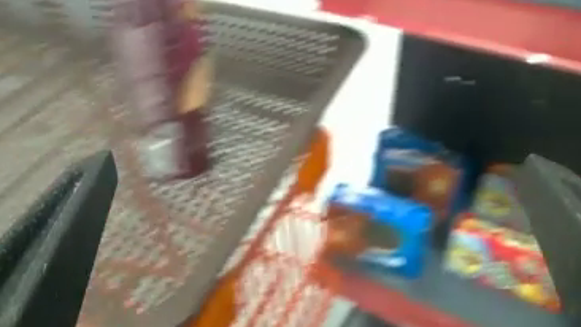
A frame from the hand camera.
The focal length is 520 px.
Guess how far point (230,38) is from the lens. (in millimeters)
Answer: Around 450 mm
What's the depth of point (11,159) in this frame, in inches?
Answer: Around 16.0 in
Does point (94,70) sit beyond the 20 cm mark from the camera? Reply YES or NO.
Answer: YES
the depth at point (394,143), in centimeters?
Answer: Around 66.2 cm
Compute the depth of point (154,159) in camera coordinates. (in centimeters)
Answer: Around 37.2 cm
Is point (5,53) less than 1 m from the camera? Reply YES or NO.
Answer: YES
